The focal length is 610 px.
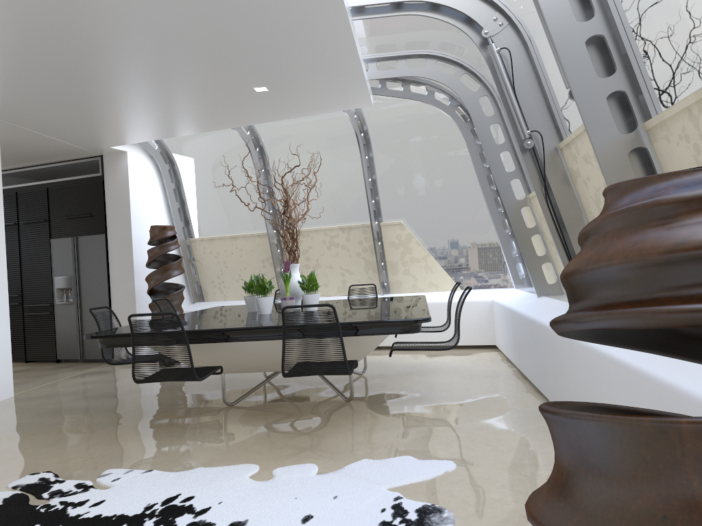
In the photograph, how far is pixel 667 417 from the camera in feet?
2.32

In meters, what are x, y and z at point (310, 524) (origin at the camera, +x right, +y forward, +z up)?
(-0.18, 2.67, -1.15)

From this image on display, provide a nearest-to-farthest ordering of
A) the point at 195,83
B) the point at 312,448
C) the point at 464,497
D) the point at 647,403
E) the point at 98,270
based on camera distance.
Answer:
the point at 647,403, the point at 464,497, the point at 312,448, the point at 195,83, the point at 98,270

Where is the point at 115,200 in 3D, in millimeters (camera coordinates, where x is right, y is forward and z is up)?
(-3253, 8397, 866)

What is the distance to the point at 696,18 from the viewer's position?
7.61 feet

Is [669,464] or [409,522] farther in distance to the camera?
[409,522]

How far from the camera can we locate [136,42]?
4.54 m

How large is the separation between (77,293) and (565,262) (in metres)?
6.89

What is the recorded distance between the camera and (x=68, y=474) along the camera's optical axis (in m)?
3.60

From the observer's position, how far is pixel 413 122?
25.5 feet

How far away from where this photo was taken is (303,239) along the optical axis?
8748 millimetres

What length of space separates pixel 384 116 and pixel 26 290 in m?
5.84

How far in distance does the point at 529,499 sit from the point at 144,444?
12.2ft

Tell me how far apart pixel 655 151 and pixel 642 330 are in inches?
82.5

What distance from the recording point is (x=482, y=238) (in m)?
8.00

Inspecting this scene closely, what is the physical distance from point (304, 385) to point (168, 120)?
3.34 m

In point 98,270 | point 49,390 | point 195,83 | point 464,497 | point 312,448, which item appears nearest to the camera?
point 464,497

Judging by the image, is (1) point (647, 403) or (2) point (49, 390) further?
(2) point (49, 390)

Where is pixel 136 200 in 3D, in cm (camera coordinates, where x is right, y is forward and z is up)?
(-298, 843, 87)

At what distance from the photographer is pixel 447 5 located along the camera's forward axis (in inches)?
178

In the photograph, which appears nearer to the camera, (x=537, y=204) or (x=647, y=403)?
(x=647, y=403)

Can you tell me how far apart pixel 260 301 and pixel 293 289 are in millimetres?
428

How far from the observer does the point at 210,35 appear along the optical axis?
448 centimetres
